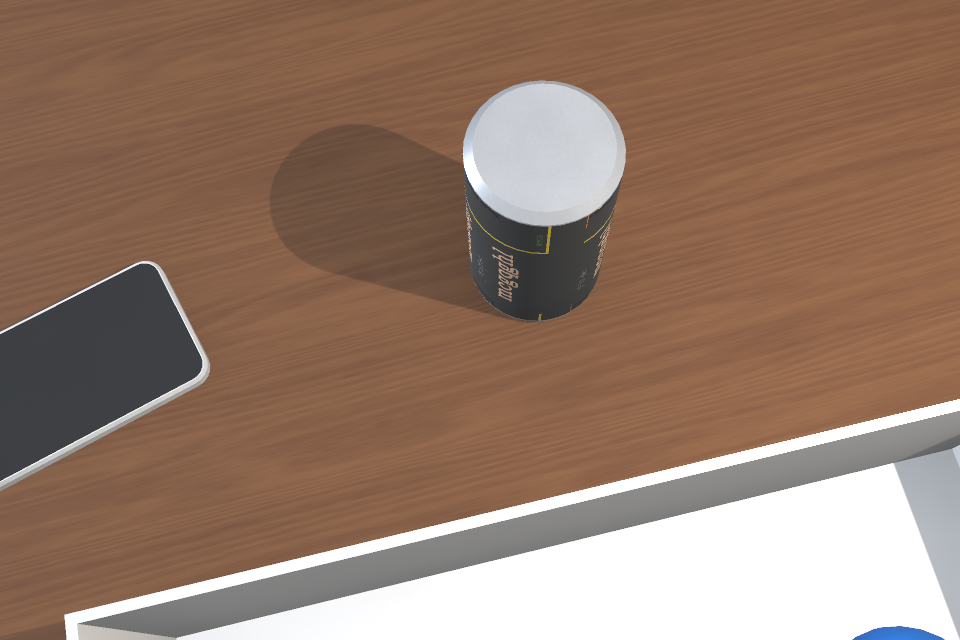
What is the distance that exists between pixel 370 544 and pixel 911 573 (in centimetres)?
26.1

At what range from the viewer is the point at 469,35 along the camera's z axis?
22.68 inches

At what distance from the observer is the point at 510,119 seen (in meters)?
0.419

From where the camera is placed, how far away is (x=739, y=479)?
414 millimetres

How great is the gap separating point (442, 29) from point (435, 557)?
303 millimetres

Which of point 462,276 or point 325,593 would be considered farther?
point 462,276

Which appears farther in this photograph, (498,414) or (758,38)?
(758,38)

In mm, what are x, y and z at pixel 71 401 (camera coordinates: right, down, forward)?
(-198, 39, 501)

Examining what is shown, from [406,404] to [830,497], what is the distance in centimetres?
20.6

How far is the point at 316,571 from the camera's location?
1.236ft

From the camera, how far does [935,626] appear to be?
1.526 ft

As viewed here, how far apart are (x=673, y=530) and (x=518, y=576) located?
7.5 centimetres

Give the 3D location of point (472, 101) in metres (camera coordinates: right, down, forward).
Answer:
(-0.004, -0.119, 0.562)

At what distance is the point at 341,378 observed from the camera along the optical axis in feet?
1.678

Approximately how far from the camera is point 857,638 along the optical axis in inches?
16.91

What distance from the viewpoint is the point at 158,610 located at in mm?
375

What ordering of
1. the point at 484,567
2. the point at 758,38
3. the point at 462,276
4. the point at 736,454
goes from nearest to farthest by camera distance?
1. the point at 736,454
2. the point at 484,567
3. the point at 462,276
4. the point at 758,38
